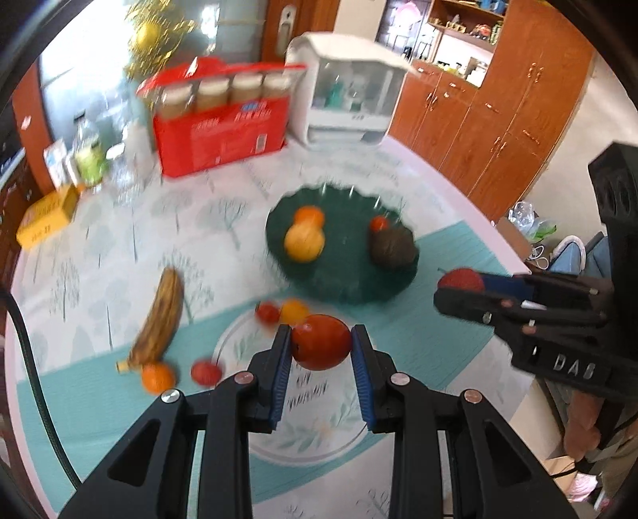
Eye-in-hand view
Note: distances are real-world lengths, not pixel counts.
[request] How far apart, point to point, are pixel <219, 240> and pixel <452, 306>? Tell me briefly.
[reply] Roughly 13.0 in in a straight line.
[request] what's the real distance the table at <119, 239> to the smooth red-orange fruit at <321, 346>
Tell me briefly.
[reply] ~16.2 in
[request] So how far away from us is pixel <452, 306> in this picture? Tell me briefly.
[reply] Around 4.9 in.
[request] How far is the smooth red-orange fruit at <321, 346> from where the picture was taken? Answer in a sentence.
[reply] That's 4.2 in.
[request] Please report the distance between the lens and pixel <200, 381>. Tell me briefly.
[reply] Roughly 8.5 in.
